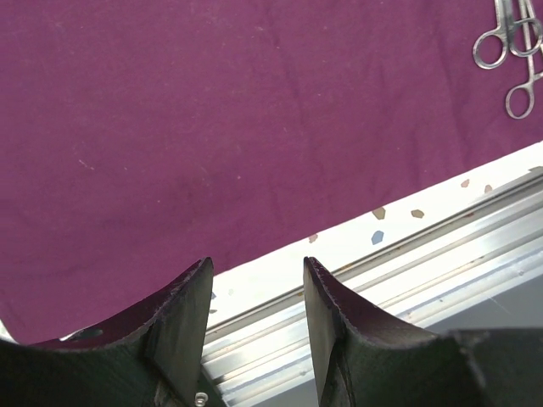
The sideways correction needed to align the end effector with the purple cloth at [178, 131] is 6.8cm left.
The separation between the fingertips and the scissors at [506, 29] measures 28.0cm.
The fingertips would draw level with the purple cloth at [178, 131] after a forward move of 13.6cm.
